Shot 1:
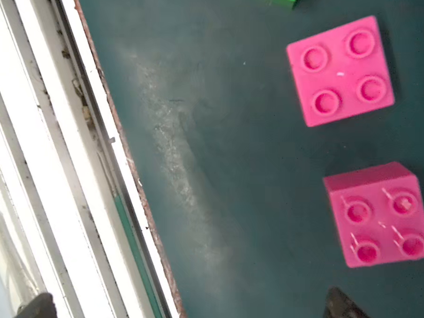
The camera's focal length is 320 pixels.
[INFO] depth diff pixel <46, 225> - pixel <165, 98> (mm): 26
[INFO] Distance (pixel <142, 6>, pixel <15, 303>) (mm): 185
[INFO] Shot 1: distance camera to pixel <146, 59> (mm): 153
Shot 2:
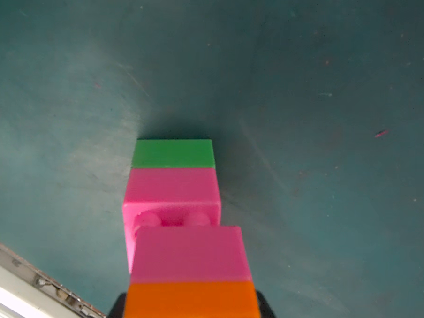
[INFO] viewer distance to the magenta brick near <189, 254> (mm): 83
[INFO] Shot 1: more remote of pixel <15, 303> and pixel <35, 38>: pixel <15, 303>
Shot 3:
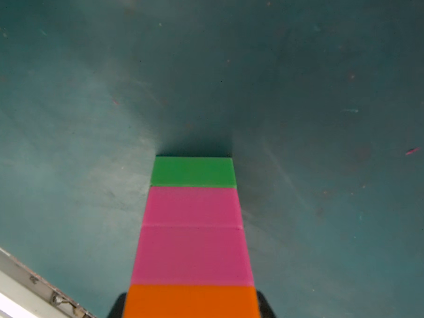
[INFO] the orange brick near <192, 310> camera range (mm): 72
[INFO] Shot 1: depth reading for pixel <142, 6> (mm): 148
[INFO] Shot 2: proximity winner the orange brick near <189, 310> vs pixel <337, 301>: orange brick near <189, 310>
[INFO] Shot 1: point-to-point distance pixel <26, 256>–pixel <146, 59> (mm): 135
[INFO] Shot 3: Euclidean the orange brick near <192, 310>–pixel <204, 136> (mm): 66
